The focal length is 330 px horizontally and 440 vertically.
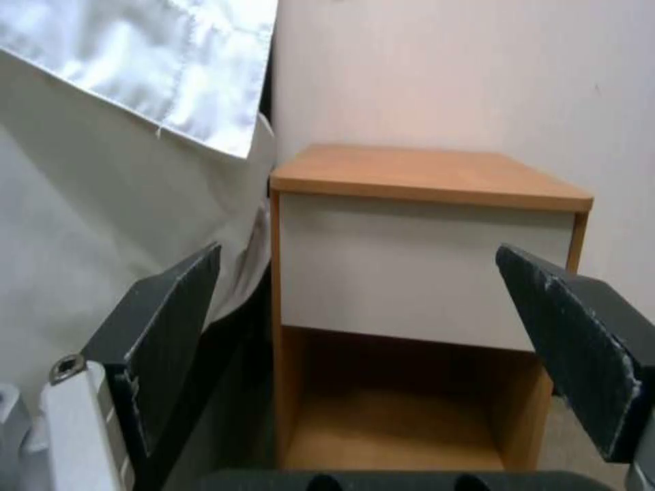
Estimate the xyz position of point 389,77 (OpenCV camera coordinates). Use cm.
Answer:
(12.6, -25.8, 68.0)

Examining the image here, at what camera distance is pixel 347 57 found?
2.239ft

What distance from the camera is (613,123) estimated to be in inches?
25.41

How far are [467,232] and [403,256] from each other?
0.263ft

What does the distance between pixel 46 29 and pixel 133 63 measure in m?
0.033

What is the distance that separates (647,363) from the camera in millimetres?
69

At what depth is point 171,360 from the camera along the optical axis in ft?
0.294

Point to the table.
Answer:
[422,171]

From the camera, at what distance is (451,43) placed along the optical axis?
65.1 cm

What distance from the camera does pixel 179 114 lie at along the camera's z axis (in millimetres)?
161

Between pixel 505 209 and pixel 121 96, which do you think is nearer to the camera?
pixel 121 96

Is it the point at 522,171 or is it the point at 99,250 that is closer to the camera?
the point at 99,250

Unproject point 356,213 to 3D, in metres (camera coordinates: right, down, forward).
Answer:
(0.035, -0.029, 0.422)

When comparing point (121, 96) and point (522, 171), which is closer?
point (121, 96)

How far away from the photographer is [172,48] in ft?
0.525

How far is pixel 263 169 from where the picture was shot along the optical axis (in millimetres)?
307

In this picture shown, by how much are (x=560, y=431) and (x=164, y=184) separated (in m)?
0.843

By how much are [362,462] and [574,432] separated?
1.637 feet
